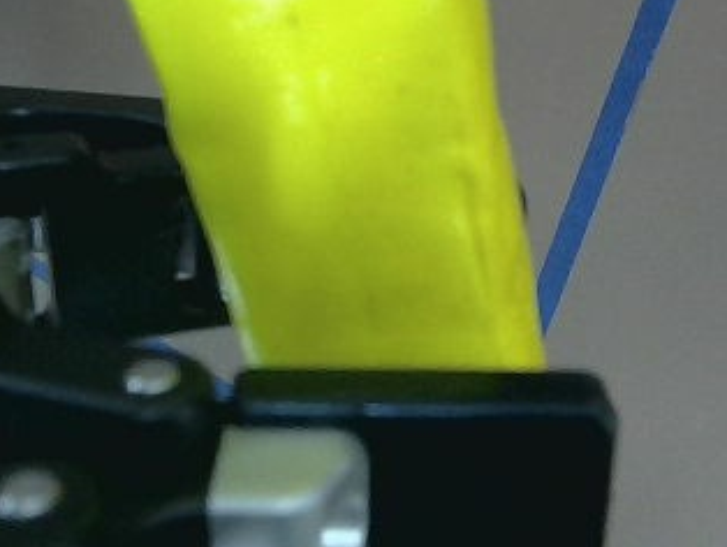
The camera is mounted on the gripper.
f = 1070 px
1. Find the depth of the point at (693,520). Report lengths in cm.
That's 38.7 centimetres.
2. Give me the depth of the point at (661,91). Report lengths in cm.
It's 34.1 centimetres away.
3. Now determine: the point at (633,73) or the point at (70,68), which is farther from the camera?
Probably the point at (70,68).
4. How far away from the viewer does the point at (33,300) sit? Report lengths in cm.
Maybe 14.8 centimetres.
